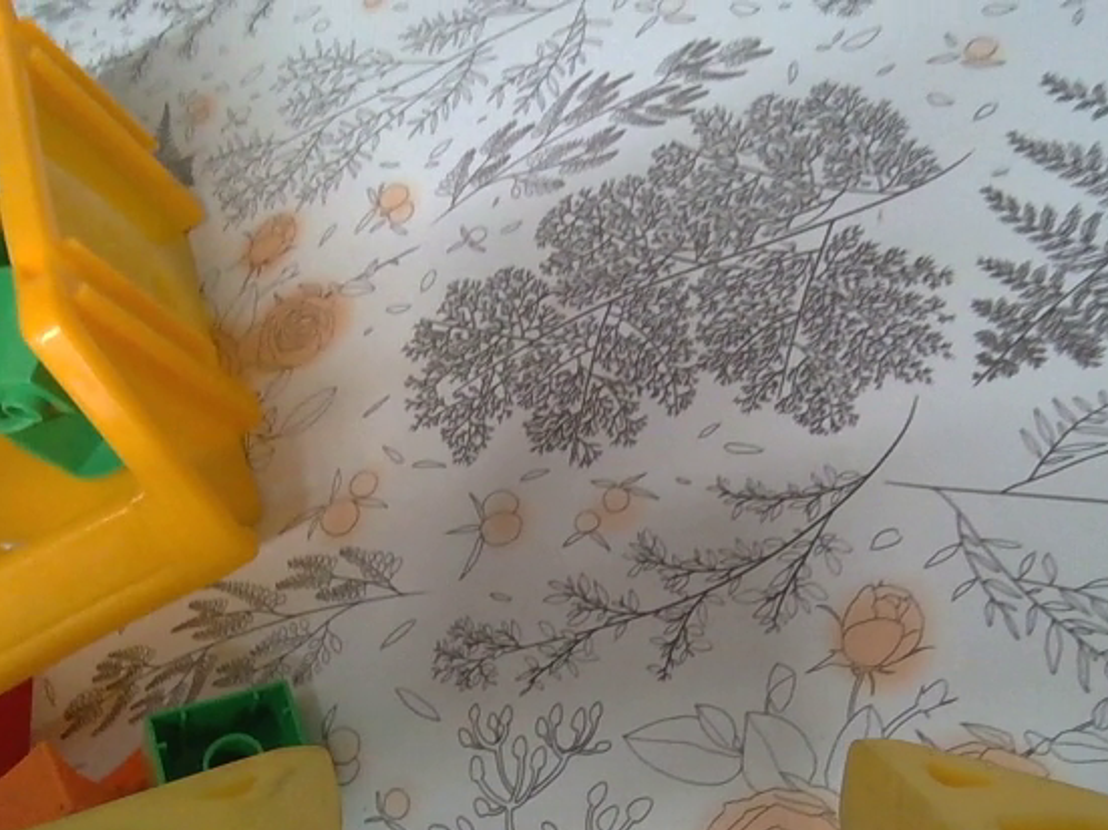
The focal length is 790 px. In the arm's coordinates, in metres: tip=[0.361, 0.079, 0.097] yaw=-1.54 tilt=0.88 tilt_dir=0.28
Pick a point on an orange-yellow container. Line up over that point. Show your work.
Orange-yellow container: pixel (49, 557)
Going straight down, the gripper lands at: (699, 793)
Error right in the picture ≈ -0.142 m
Error up in the picture ≈ 0.054 m
Picture right, in the arm's axes = (cos(yaw), sin(yaw)) = (cos(-1.54), sin(-1.54)) = (0.031, -1.000)
Picture up, in the arm's axes = (-sin(yaw), cos(yaw)) = (1.000, 0.031)
Move = error right × picture right + error up × picture up = -0.142 × (0.031, -1.000) + 0.054 × (1.000, 0.031) = (0.050, 0.144) m
Goal = tip + move = (0.361, 0.079) + (0.050, 0.144) = (0.411, 0.223) m
Distance to move = √(0.050² + 0.144²) = 0.152 m
Lined up already (within 0.02 m)? 0.152 ≥ 0.02, so no
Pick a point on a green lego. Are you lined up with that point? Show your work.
Green lego: pixel (228, 728)
Going straight down, the gripper lands at: (699, 793)
Error right in the picture ≈ -0.108 m
Error up in the picture ≈ 0.016 m
Picture right, in the arm's axes = (cos(yaw), sin(yaw)) = (cos(-1.54), sin(-1.54)) = (0.031, -1.000)
Picture up, in the arm's axes = (-sin(yaw), cos(yaw)) = (1.000, 0.031)
Move = error right × picture right + error up × picture up = -0.108 × (0.031, -1.000) + 0.016 × (1.000, 0.031) = (0.013, 0.108) m
Goal = tip + move = (0.361, 0.079) + (0.013, 0.108) = (0.374, 0.187) m
Distance to move = √(0.013² + 0.108²) = 0.109 m
Lined up (within 0.02 m)? 0.109 ≥ 0.02, so no
